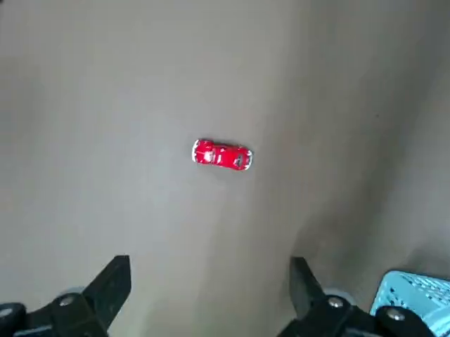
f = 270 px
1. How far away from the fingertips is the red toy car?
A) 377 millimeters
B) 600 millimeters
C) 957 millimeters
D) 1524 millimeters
A
